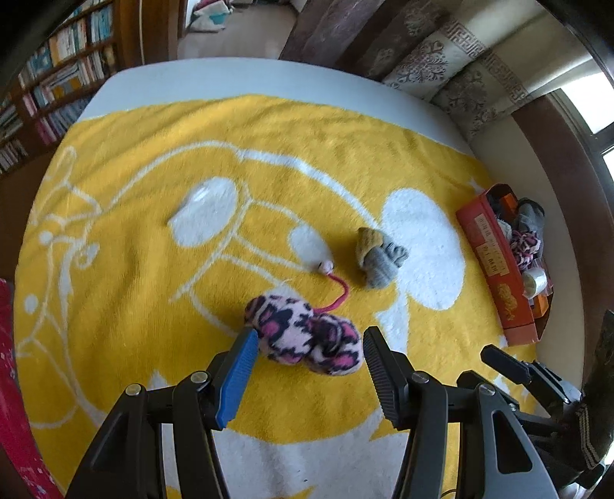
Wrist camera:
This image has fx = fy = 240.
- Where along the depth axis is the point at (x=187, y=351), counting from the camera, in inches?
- 6.0 inches
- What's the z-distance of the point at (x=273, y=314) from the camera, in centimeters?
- 13.6 centimeters
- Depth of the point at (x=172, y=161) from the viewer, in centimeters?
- 18.9 centimeters
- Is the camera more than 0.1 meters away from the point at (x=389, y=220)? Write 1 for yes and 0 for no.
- 1
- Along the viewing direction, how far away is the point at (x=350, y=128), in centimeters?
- 27.9 centimeters
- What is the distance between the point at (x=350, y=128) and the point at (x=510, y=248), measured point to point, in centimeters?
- 28.2 centimeters
